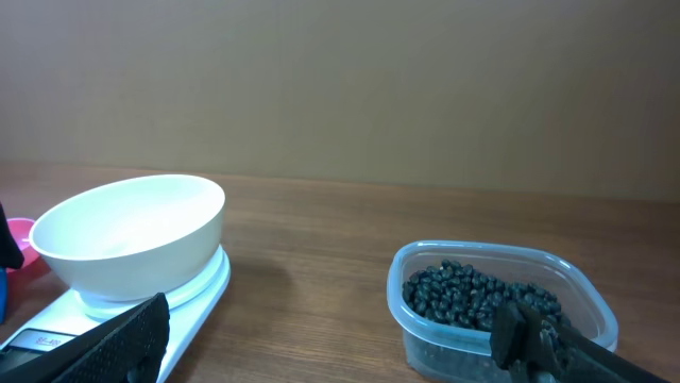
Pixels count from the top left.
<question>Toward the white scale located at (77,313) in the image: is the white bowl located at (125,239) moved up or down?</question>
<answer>down</answer>
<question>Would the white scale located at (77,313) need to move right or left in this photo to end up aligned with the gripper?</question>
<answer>right</answer>
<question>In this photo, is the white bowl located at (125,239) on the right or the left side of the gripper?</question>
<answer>left</answer>
